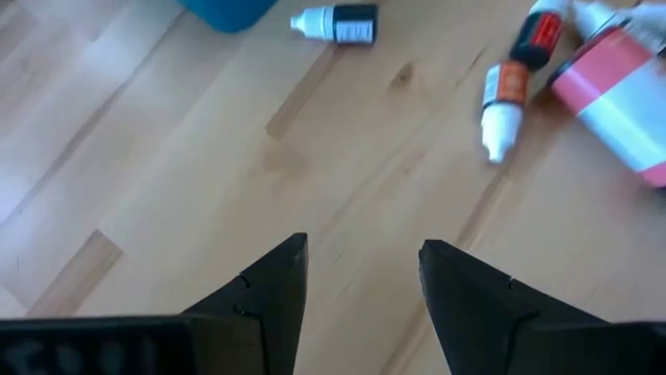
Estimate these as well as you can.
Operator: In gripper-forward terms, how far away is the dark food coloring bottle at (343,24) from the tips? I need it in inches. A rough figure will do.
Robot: about 4 inches
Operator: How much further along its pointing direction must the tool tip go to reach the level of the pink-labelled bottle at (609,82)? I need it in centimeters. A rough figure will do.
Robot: about 5 centimeters
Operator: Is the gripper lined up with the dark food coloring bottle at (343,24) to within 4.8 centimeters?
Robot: no
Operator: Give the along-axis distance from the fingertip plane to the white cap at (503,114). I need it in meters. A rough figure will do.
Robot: about 0.06 meters
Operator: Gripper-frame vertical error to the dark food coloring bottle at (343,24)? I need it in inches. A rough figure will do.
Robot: up by 3 inches
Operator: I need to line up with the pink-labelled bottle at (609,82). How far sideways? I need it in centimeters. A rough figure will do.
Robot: right by 11 centimeters
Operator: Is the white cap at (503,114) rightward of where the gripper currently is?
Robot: yes
